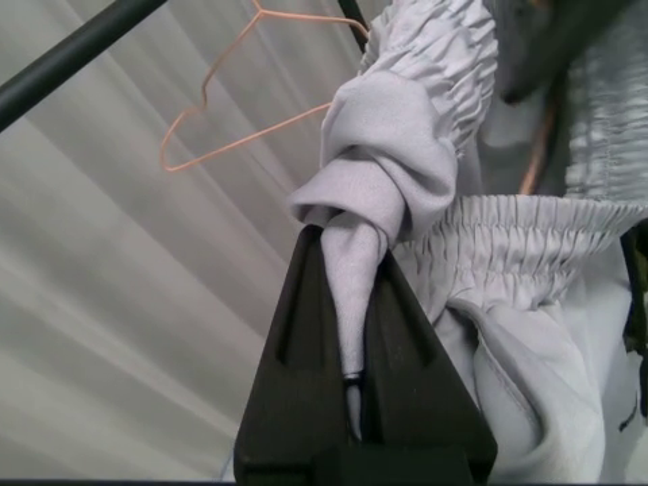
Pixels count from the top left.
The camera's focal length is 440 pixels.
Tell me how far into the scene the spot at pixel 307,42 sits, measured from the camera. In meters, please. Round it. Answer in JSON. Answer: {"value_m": 1.27}
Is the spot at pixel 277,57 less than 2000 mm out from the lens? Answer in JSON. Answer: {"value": true}
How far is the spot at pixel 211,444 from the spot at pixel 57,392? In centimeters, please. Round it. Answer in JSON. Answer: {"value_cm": 50}
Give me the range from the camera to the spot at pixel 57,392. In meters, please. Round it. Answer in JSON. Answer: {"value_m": 0.99}
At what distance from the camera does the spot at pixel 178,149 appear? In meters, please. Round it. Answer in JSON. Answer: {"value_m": 1.07}
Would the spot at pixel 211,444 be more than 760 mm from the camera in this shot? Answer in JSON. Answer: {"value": true}
